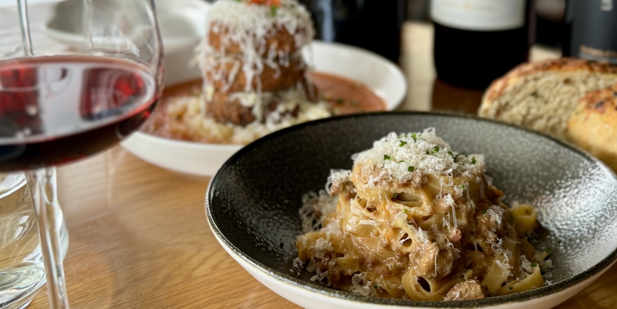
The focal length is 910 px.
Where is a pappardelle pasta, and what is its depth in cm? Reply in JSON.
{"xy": [418, 226], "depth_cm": 51.5}
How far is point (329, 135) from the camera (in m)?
0.629
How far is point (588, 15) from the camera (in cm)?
72.1
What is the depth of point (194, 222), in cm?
61.4
